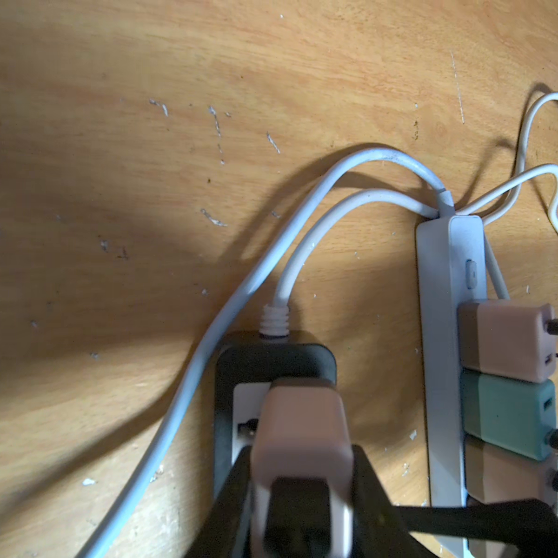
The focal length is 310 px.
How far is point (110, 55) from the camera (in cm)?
12.2
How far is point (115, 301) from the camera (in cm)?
12.5
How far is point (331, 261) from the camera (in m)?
0.18
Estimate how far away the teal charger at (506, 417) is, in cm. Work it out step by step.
True span ~ 4.1 cm
Endpoints: (503, 448), (511, 379)
Apparent span = sqrt((511 - 503)**2 + (448 - 379)**2) = 69 px
Depth = focal length * true span / apparent span = 310 * 4.1 / 69 = 18.4 cm
